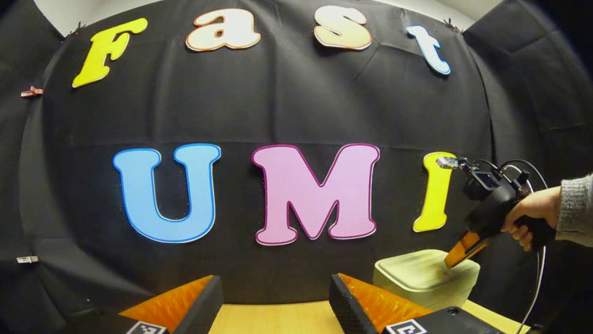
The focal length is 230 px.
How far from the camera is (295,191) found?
580 millimetres

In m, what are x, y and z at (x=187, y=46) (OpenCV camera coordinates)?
(-0.311, -0.421, 0.530)

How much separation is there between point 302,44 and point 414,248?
809 mm

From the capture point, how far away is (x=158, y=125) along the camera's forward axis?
0.514 m

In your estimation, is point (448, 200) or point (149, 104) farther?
point (448, 200)

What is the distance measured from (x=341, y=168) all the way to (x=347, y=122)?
5.61 inches

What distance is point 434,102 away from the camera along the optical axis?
0.634 meters

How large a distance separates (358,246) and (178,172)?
0.562 m

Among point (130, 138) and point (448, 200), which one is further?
point (448, 200)

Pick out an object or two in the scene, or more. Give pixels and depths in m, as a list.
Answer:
- bin (427,279): 0.321 m

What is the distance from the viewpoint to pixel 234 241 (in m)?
0.569

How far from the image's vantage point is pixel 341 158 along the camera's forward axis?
0.598 metres

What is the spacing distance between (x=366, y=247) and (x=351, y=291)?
0.574 metres

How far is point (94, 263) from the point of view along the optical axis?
0.448 meters

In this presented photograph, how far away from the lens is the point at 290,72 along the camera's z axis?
574mm

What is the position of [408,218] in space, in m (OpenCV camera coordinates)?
(0.354, 0.174, 0.631)

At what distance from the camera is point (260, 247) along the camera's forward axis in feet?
1.913
